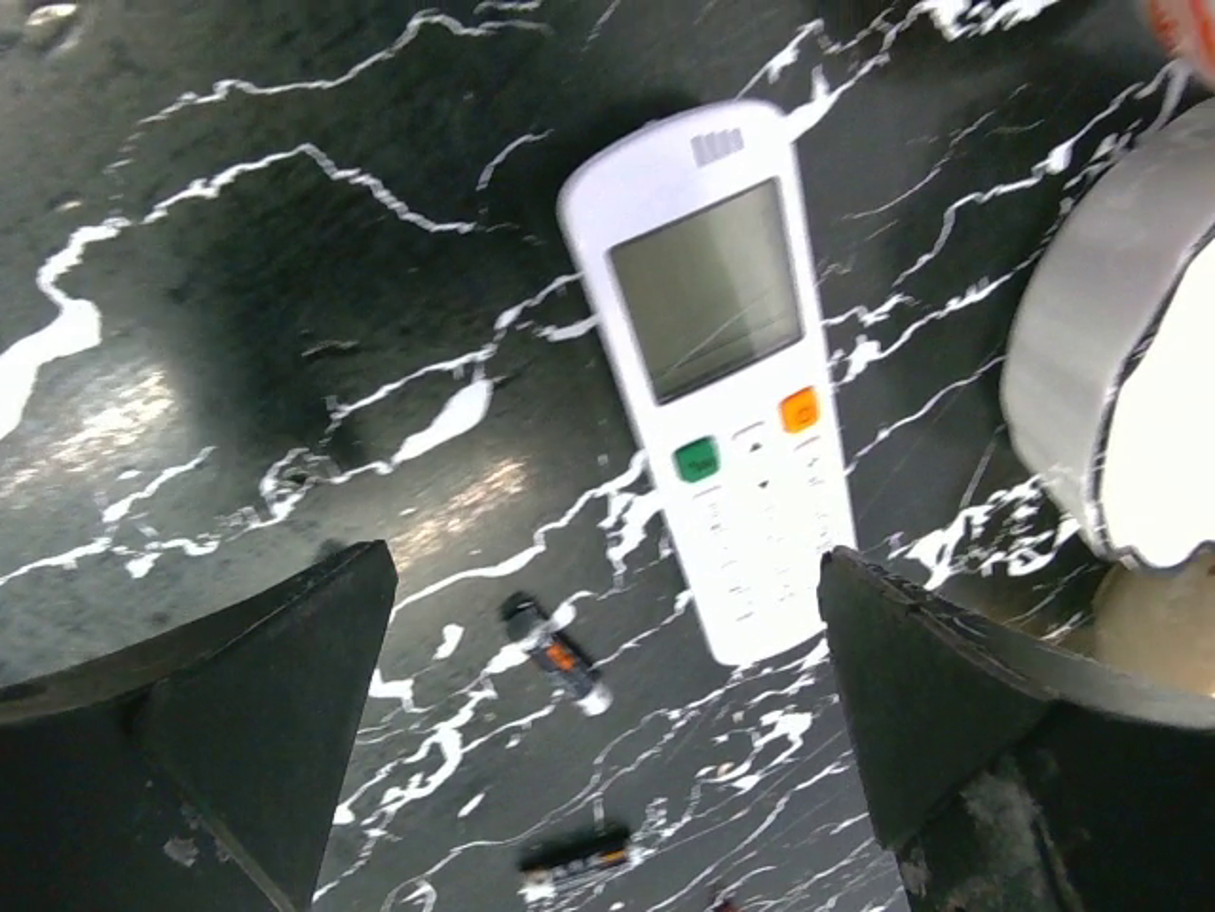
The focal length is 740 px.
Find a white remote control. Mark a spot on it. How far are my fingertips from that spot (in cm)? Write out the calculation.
Where the fingertips would meet: pixel (600, 559), depth ≈ 14.9 cm
White remote control: pixel (731, 371), depth ≈ 15.7 cm
Ahead = object depth - fingertip depth = 15.7 - 14.9 = 0.8 cm
Right of the fingertips ≈ 2.8 cm
Down from the fingertips ≈ -3.9 cm
Distance = √(ahead² + right² + down²) = √(0.8² + 2.8² + (-3.9)²) = 4.9 cm
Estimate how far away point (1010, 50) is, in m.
0.168
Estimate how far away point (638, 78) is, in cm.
14.3
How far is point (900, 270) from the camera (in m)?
0.188
